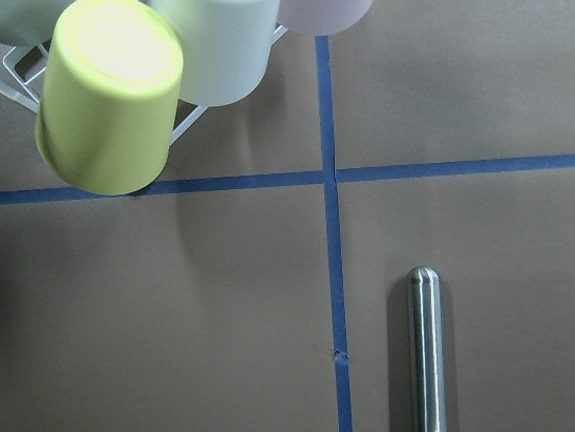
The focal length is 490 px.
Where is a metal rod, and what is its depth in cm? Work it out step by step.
Location: (423, 279)
Edge pixels: (417, 386), (444, 385)
Size in the image = √((444 - 417)² + (386 - 385)²) = 27 px
True size ≈ 1.9 cm
Distance = focal length × true size / size in the image = 490 × 1.9 / 27 = 34.5 cm
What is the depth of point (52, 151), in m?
0.257
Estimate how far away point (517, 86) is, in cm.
35.8
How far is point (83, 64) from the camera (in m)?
0.206
